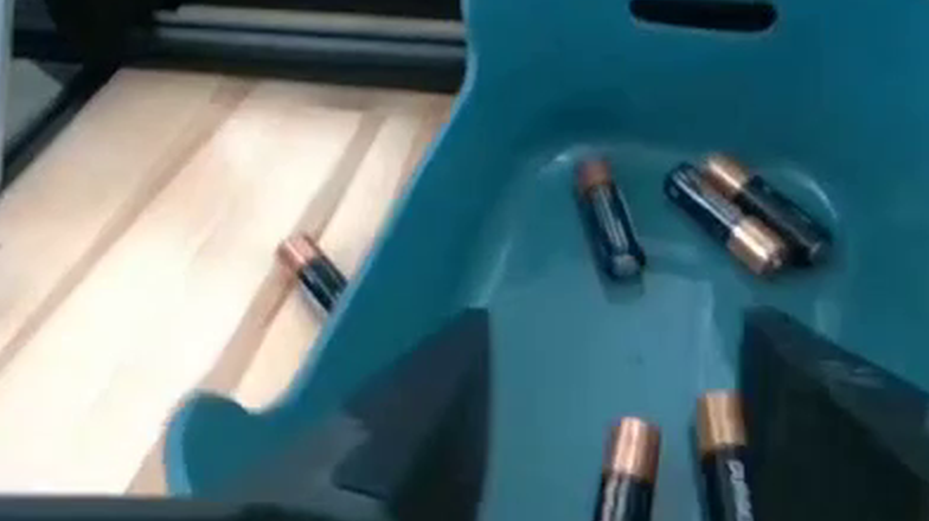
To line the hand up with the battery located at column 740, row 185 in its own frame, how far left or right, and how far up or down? right: 2.2 inches, then down: 1.0 inches
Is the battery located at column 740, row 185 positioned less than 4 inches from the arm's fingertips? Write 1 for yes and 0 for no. 0
